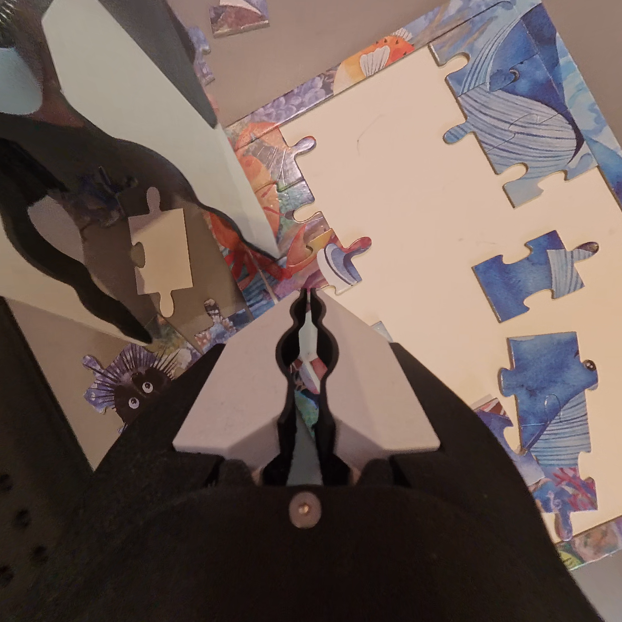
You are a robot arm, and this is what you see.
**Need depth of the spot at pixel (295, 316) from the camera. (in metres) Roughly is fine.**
0.12 metres

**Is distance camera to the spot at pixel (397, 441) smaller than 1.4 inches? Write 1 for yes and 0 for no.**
0

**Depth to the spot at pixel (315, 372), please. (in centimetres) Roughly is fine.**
16 centimetres

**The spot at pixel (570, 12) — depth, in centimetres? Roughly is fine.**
16 centimetres

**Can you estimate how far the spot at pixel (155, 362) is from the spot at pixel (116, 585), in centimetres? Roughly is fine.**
14 centimetres

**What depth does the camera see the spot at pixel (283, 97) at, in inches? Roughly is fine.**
6 inches

